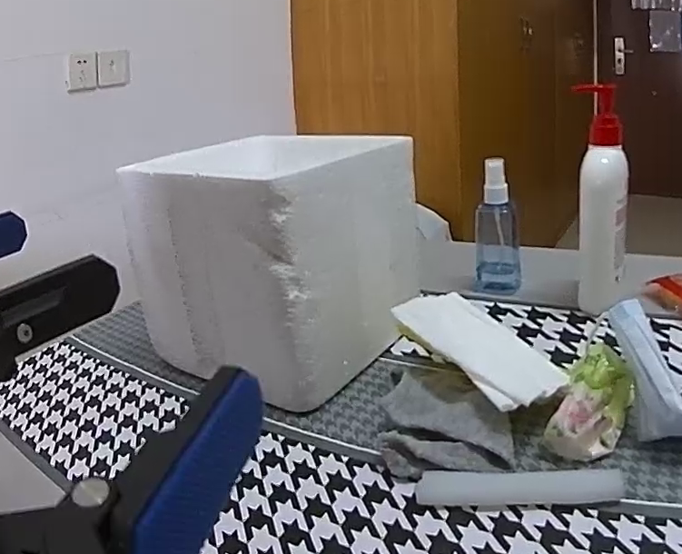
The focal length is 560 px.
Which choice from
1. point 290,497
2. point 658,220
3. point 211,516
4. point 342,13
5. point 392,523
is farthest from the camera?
point 658,220

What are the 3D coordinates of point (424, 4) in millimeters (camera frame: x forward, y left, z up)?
(1435, -209, 771)

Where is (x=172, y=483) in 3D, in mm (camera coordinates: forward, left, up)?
(84, 29, -33)

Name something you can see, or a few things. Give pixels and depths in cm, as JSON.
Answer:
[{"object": "grey sock", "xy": [446, 426], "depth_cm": 31.0}, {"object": "blue face mask", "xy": [650, 367], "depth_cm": 27.3}, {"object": "folded white tissue pack", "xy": [482, 344], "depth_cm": 34.1}, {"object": "white foam roll", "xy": [518, 487], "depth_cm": 26.7}, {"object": "floral cloth pouch", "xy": [587, 408], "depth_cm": 28.7}]

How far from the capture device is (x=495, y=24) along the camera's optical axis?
1.649 meters

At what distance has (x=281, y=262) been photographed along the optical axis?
34.0cm

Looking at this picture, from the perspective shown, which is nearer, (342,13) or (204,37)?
(204,37)

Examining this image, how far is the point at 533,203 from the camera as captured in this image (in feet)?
7.460

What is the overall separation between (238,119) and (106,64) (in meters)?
0.489

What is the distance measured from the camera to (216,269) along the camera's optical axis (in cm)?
37.1

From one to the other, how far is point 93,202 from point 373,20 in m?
0.957

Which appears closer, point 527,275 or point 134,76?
point 527,275

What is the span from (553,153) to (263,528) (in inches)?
102.76

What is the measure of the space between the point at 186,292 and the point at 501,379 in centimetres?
22.9

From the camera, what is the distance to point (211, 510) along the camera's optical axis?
94mm

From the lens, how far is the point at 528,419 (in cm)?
33.3

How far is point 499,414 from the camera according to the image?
315 mm

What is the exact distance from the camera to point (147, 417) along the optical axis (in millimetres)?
385
